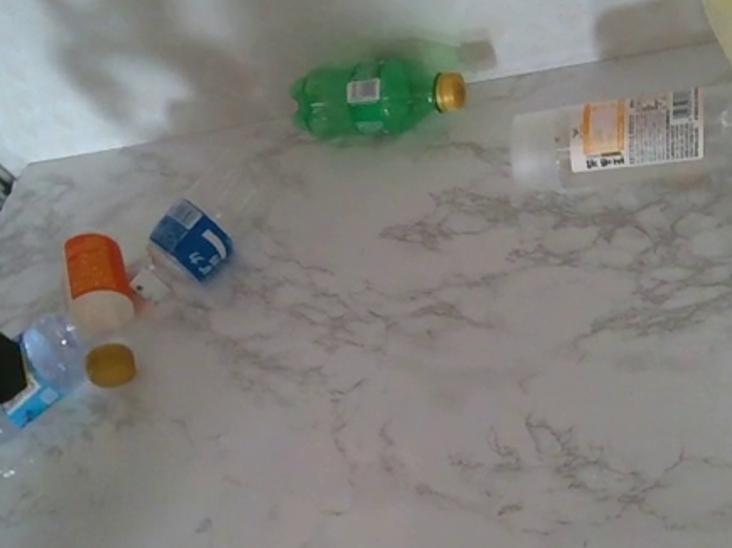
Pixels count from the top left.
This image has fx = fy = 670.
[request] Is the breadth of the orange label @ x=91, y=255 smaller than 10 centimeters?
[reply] yes
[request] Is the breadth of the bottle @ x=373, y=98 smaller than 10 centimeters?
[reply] yes
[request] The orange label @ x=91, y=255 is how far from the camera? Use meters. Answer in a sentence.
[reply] Measured from the camera, the orange label @ x=91, y=255 is 0.606 meters away.
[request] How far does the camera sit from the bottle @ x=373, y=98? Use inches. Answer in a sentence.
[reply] Measured from the camera, the bottle @ x=373, y=98 is 22.3 inches away.
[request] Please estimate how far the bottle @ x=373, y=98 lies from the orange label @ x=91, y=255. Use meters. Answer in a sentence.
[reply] The actual distance between the bottle @ x=373, y=98 and the orange label @ x=91, y=255 is close to 0.290 meters.
